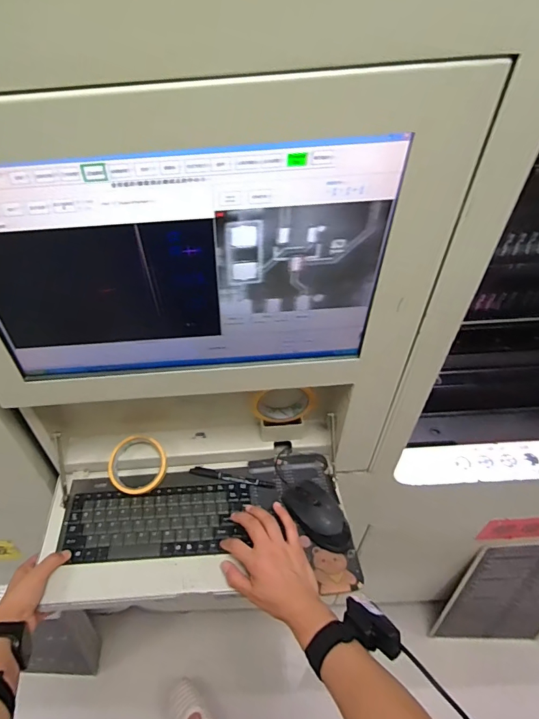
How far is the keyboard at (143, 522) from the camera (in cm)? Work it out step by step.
Endpoints: (60, 529), (239, 529)
Actual size ≈ 26.9 cm
Size in the image = 239 - 60 = 179 px
Focal length ≈ 430 px
Depth = focal length * actual size / size in the image = 430 * 26.9 / 179 = 64.6 cm
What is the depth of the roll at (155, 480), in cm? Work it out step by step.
Endpoints: (106, 467), (167, 467)
Actual size ≈ 9.8 cm
Size in the image = 167 - 106 = 61 px
Depth = focal length * actual size / size in the image = 430 * 9.8 / 61 = 69.1 cm
